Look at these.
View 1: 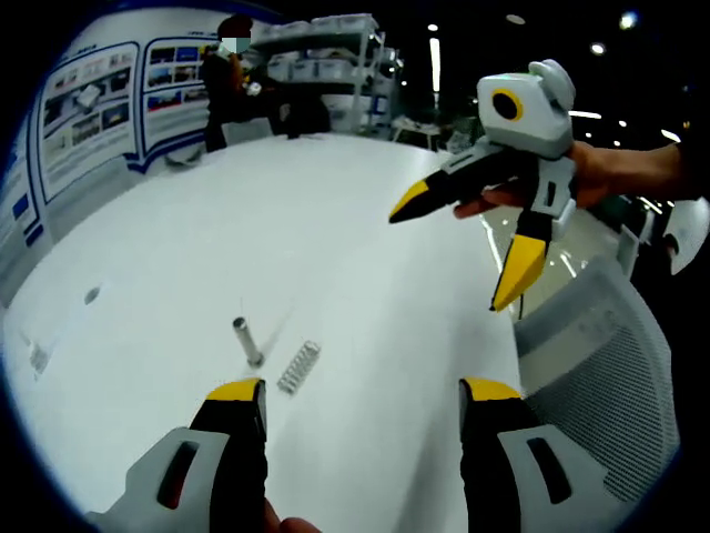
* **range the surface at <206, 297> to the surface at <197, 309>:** 2 centimetres
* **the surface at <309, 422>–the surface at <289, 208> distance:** 38 centimetres
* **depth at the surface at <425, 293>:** 29 centimetres
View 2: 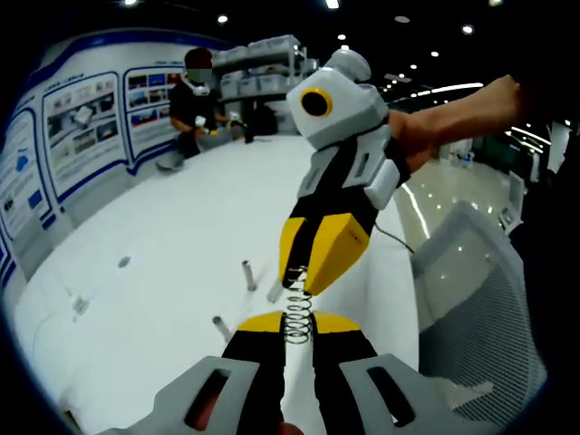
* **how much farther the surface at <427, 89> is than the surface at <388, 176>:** 376 centimetres
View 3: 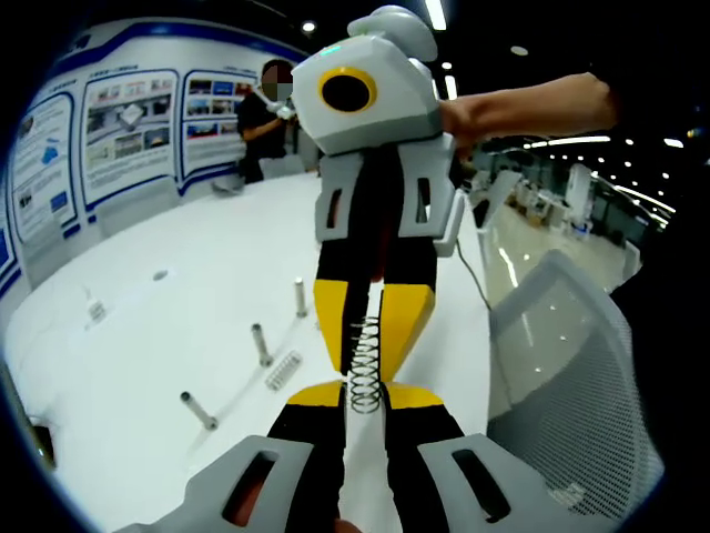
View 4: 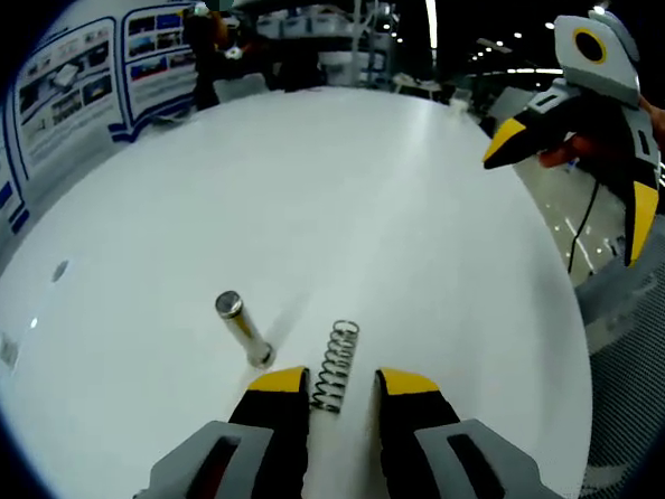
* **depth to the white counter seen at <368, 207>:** 23 centimetres
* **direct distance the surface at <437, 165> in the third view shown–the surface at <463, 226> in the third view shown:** 75 centimetres
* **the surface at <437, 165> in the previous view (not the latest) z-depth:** 11 centimetres
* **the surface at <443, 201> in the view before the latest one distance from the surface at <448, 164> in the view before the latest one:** 2 centimetres
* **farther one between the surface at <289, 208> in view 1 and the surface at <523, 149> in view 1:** the surface at <289, 208> in view 1
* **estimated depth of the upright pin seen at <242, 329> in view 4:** 9 centimetres
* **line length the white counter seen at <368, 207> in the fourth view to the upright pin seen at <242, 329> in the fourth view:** 18 centimetres
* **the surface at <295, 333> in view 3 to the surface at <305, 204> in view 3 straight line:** 63 centimetres
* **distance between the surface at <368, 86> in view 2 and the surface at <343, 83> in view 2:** 3 centimetres
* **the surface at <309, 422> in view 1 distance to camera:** 16 centimetres
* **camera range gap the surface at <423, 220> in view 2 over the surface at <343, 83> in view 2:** 176 centimetres
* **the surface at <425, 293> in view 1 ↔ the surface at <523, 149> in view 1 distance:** 20 centimetres
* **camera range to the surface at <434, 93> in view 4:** 405 centimetres
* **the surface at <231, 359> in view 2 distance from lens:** 6 centimetres
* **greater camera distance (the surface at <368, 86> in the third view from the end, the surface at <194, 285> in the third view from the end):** the surface at <194, 285> in the third view from the end
